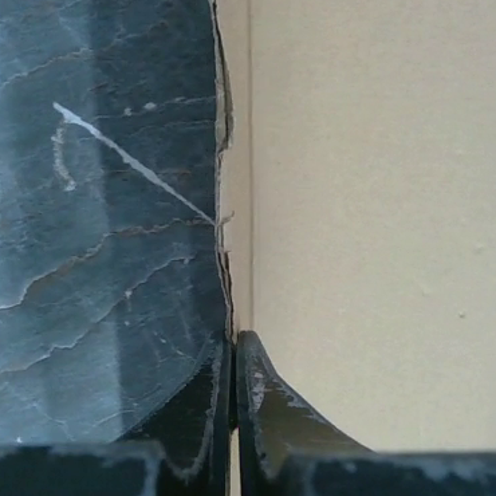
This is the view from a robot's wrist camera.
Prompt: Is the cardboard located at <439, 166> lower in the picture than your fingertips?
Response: no

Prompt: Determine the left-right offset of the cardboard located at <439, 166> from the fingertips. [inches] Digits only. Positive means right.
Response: +3.3

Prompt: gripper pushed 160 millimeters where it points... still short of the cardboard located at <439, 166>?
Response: no

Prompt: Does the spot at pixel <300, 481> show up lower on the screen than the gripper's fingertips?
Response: yes

